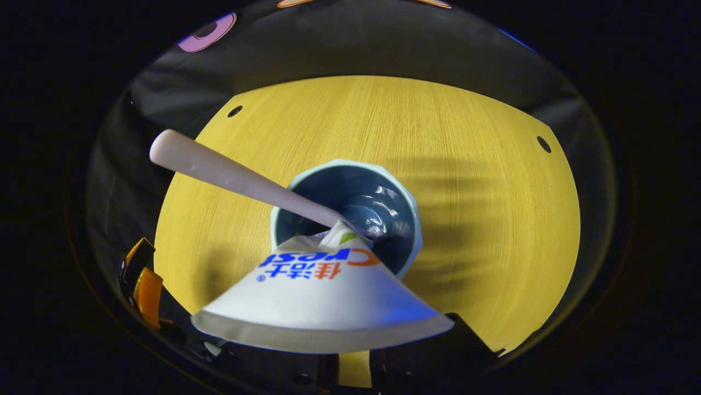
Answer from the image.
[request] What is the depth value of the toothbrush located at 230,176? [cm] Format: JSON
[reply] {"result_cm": 5.4}
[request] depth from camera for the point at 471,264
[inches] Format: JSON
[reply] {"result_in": 6.9}
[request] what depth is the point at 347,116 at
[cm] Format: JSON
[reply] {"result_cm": 28.6}
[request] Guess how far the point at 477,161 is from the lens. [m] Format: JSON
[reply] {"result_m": 0.221}
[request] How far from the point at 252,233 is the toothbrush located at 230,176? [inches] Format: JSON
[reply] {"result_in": 8.4}
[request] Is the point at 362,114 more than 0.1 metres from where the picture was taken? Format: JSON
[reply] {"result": true}
